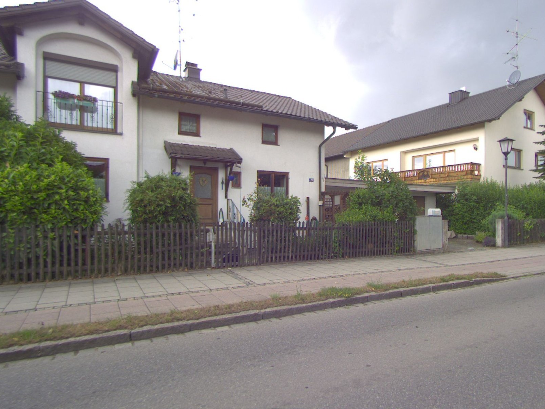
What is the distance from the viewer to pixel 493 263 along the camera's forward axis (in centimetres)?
912

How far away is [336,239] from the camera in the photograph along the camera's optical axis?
947cm

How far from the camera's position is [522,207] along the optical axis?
15898 millimetres

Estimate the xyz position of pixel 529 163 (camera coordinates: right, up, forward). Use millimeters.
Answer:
(18313, 2820, 23593)

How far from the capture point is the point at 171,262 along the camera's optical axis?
24.2 ft

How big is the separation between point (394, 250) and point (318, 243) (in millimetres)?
2905

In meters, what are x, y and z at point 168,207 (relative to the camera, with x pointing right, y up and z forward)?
(-2.30, -0.06, 7.44)

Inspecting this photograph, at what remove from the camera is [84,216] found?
650 cm

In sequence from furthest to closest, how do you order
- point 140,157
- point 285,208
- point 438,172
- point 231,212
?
point 438,172, point 231,212, point 140,157, point 285,208

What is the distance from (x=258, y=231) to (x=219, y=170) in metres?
4.79

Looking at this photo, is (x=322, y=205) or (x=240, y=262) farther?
(x=322, y=205)

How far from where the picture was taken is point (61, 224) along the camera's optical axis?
629 centimetres

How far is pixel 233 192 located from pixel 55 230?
6.90 meters

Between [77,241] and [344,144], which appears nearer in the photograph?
[77,241]

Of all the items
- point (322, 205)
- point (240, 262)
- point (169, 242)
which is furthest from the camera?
point (322, 205)

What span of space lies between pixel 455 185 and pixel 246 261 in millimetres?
18912

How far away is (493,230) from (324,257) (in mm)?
8731

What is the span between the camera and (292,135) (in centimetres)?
1386

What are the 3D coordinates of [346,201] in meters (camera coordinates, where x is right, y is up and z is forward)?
(2.43, 0.10, 10.90)

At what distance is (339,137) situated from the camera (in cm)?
3705

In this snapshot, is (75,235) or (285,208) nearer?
(75,235)

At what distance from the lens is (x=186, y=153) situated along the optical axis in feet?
35.4

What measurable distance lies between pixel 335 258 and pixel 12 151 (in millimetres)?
7618
